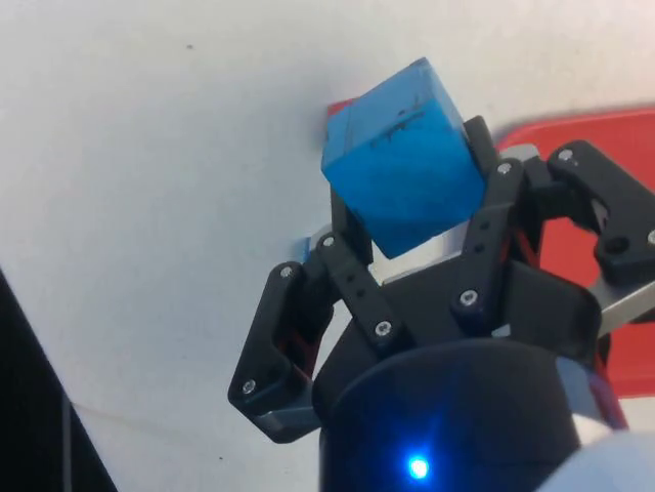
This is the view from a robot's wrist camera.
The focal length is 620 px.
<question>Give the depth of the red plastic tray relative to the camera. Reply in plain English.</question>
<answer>The depth of the red plastic tray is 38.1 centimetres.</answer>
